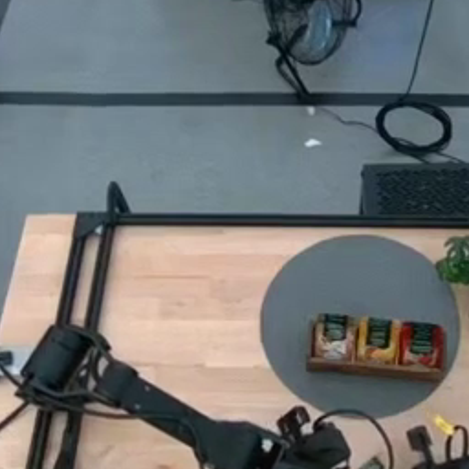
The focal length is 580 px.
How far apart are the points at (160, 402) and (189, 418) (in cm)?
4.4
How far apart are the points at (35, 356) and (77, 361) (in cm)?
4.7
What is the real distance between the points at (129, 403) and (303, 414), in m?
0.30
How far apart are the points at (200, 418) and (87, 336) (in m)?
0.17
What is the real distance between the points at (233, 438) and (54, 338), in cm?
24.9
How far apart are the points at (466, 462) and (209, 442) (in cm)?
38.2
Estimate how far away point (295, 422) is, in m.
0.90
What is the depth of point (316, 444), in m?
0.84
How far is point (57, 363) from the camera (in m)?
0.68
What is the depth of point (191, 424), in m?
0.72
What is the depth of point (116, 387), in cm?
66.7
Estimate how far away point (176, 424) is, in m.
0.71
